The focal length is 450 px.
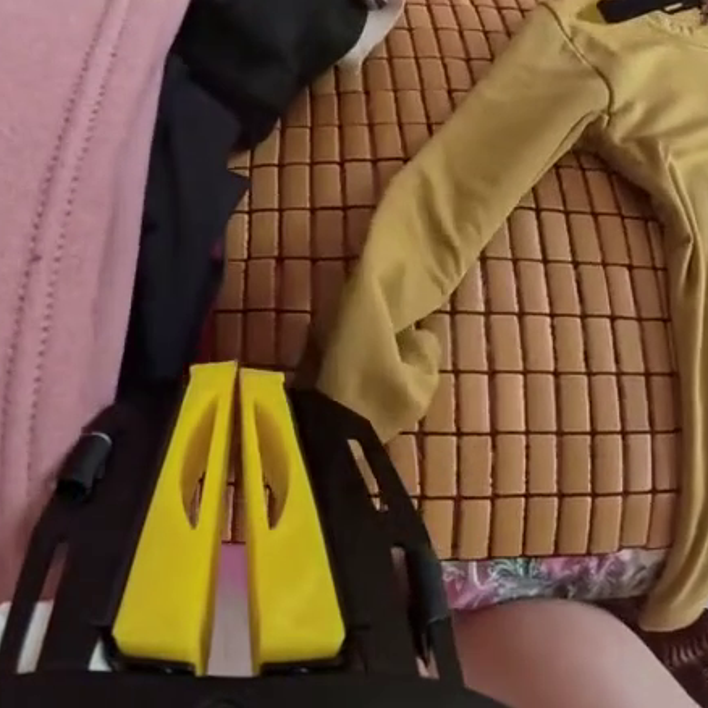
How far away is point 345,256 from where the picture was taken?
259 mm

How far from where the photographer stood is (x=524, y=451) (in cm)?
24.1

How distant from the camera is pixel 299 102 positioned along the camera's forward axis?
0.936 feet

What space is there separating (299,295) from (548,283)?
0.483ft

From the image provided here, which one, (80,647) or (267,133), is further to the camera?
(267,133)

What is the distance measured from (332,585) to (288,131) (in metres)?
0.282

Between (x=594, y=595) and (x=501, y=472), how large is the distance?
4.38 inches

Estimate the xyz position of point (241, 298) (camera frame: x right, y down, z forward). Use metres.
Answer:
(-0.064, -0.032, 0.255)

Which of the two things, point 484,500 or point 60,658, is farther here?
point 484,500

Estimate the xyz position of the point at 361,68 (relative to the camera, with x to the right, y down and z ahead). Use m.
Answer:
(0.014, -0.203, 0.294)

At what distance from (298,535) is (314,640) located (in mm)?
20

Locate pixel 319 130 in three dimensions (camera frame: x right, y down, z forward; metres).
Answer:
(-0.017, -0.146, 0.280)

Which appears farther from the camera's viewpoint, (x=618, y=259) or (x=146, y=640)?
(x=618, y=259)

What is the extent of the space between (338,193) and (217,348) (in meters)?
0.118

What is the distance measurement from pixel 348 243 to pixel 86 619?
23.6 centimetres

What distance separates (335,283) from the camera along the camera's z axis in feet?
0.843

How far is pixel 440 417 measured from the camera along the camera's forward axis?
24.5cm

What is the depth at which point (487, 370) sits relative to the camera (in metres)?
0.251

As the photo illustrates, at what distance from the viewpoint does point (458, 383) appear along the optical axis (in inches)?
9.82

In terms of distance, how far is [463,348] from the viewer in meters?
0.254

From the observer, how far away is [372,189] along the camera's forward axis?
26.7 centimetres
